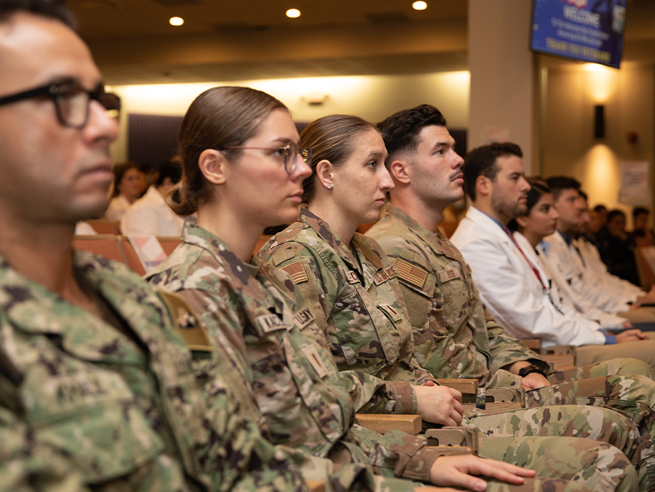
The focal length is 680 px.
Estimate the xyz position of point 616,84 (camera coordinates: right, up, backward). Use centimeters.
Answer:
(484, 270, -1139)

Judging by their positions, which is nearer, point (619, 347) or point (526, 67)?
point (619, 347)

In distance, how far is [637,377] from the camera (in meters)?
2.18

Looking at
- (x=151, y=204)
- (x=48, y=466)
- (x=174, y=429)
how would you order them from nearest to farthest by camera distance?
(x=48, y=466), (x=174, y=429), (x=151, y=204)

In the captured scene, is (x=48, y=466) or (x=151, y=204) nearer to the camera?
(x=48, y=466)

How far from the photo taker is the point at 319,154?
2.02 meters

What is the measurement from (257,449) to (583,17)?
5.05m

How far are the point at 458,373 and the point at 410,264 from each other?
41 centimetres

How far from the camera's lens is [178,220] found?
5.47 metres

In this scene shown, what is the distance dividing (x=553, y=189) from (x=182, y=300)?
410 cm

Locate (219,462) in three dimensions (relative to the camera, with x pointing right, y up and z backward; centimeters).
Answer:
(-16, -32, -101)

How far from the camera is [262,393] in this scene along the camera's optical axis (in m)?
1.25

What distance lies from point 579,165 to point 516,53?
6810 millimetres

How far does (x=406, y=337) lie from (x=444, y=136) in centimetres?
92

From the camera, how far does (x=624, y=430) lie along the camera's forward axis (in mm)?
1890

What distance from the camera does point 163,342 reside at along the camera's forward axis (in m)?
0.97

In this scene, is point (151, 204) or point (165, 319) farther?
point (151, 204)

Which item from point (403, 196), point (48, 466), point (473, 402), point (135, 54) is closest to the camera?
point (48, 466)

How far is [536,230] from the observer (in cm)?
379

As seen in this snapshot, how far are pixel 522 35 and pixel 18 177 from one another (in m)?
5.32

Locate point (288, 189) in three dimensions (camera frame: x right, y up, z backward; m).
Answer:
(-0.08, 0.12, -1.40)

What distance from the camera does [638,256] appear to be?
20.8ft

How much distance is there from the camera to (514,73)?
5522mm
